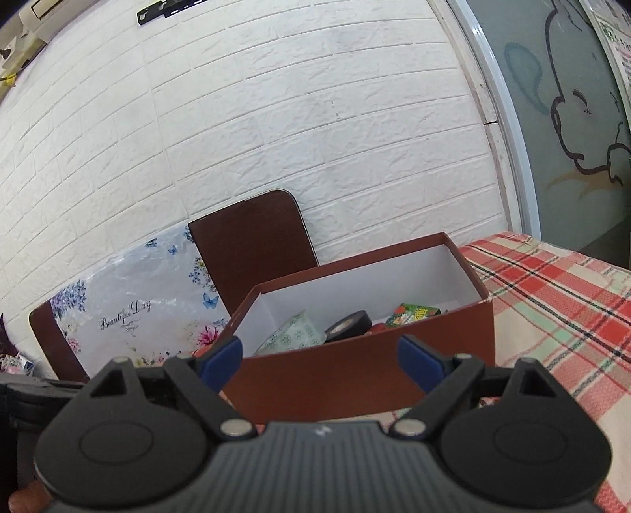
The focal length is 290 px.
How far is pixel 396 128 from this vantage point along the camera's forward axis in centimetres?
52.2

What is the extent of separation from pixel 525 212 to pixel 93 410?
768 millimetres

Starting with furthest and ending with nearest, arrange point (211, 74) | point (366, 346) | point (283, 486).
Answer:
point (211, 74) > point (366, 346) > point (283, 486)

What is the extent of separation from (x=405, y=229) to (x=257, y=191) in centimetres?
29.9

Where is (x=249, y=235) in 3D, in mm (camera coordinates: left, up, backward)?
(134, 68, -522)

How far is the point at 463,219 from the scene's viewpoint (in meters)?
0.584

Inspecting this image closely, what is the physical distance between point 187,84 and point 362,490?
64.0cm

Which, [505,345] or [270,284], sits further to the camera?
[270,284]

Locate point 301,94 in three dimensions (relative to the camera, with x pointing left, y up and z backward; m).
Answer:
(0.042, 0.339, -0.485)

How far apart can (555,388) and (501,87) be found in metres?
0.700

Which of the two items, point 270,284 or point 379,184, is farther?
point 379,184

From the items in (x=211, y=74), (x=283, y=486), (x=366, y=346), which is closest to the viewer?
(x=283, y=486)

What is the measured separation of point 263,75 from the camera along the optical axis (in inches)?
18.31

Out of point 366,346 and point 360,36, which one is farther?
point 360,36

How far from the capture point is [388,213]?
0.563 m

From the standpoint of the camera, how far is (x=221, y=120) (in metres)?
0.480

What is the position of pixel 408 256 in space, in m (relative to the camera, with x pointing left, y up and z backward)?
(-0.110, 0.021, -0.367)

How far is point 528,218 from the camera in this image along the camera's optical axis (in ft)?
1.855

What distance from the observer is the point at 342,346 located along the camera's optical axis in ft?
0.736

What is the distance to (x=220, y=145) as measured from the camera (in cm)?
49.2

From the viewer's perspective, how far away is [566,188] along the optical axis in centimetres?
57.2

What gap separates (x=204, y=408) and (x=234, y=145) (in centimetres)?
52.9

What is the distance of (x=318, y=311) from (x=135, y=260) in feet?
1.271
